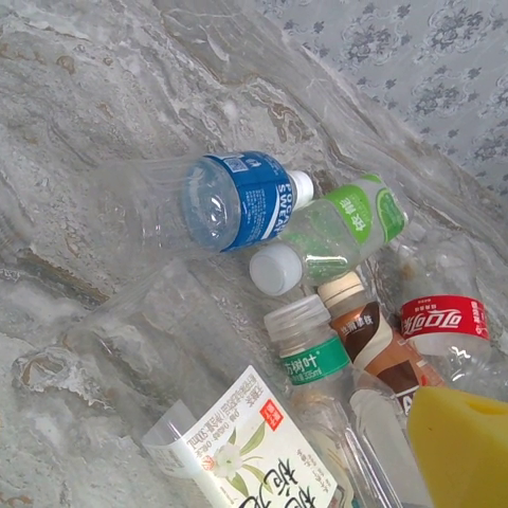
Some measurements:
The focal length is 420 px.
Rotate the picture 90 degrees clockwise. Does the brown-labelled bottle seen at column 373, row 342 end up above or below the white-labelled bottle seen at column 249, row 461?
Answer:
below
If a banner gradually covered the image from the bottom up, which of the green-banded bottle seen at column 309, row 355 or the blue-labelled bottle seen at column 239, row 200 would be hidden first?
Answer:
the green-banded bottle
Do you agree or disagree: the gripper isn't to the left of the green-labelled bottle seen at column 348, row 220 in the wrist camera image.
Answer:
disagree
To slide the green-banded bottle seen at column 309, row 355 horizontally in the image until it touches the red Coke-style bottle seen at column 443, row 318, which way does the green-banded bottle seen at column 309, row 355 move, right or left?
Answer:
right
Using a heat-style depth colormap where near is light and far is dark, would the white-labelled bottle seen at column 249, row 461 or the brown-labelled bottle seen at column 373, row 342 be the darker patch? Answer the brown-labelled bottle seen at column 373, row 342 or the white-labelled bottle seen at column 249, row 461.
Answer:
the brown-labelled bottle
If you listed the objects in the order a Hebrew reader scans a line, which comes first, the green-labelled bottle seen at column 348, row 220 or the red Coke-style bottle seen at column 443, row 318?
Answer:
the red Coke-style bottle
